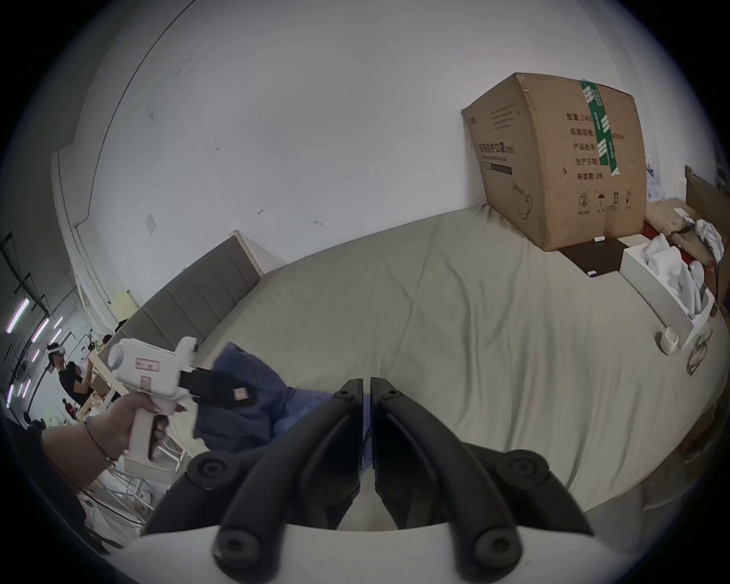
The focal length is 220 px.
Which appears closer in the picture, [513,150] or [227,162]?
[513,150]

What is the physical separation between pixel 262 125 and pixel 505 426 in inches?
59.60

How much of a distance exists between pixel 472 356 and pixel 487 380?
2.21 inches

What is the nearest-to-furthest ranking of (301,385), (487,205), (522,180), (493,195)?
(301,385) < (522,180) < (493,195) < (487,205)

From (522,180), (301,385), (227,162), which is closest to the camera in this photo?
(301,385)

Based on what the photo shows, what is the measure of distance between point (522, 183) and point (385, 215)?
724 millimetres

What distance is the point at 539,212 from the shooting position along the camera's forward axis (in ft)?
1.482

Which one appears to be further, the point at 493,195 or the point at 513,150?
the point at 493,195

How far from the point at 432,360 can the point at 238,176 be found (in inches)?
56.52

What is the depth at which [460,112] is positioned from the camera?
28.62 inches

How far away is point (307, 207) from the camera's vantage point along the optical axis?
1.150 meters

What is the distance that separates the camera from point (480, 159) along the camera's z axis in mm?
799

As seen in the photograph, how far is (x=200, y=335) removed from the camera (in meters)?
0.910

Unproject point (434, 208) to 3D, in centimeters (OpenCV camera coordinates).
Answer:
(36.4, -43.8, 104.0)

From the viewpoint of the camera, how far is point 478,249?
614 millimetres

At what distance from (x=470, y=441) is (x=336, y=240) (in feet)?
3.863

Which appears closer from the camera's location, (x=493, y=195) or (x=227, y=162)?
(x=493, y=195)

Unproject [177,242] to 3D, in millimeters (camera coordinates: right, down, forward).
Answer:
(-1719, -454, 1456)

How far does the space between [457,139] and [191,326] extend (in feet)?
5.338

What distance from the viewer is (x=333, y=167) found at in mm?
1003

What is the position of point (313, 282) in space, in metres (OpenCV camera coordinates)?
(-0.218, -0.043, 0.907)

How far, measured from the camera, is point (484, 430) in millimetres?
231

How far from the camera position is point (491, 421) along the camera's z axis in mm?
236
